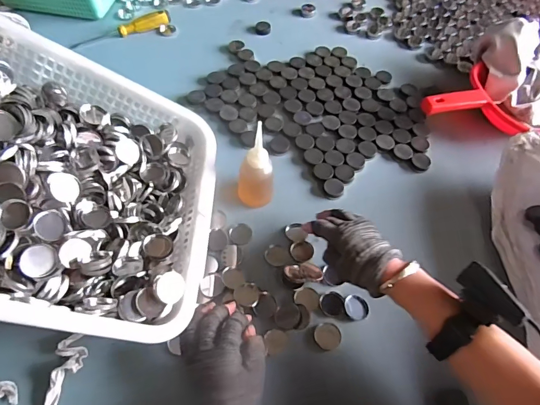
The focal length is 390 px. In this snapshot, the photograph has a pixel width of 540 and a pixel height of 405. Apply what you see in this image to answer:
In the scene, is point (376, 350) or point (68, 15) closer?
point (376, 350)

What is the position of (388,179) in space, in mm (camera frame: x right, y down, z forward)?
(200, -38, 650)

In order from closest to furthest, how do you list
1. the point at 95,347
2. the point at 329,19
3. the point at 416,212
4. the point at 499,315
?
the point at 499,315 → the point at 95,347 → the point at 416,212 → the point at 329,19

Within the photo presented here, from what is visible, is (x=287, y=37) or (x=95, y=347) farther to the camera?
(x=287, y=37)

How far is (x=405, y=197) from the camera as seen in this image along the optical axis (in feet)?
2.078

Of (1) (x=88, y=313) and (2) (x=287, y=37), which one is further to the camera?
(2) (x=287, y=37)

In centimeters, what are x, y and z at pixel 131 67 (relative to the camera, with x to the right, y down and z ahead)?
(-30.1, -29.3, 84.0)

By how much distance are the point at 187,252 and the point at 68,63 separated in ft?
0.955

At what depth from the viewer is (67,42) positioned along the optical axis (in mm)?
815

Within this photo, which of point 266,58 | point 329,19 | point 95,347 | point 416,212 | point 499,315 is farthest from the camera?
point 329,19

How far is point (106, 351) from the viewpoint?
0.484m

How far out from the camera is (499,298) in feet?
1.285

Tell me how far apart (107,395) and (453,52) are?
887 mm

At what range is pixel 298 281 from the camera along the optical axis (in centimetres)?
53.6

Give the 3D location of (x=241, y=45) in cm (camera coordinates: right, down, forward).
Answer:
(-6.0, -32.9, 81.0)

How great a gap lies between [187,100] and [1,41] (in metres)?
0.318

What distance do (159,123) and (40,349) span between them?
34.0 centimetres

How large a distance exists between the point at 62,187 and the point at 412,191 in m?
0.518

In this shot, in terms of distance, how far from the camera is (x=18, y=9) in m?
0.835

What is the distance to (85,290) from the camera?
1.416ft

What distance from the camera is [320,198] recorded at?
2.069ft

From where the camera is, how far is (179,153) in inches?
23.10

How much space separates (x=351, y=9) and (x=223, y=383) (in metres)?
0.846
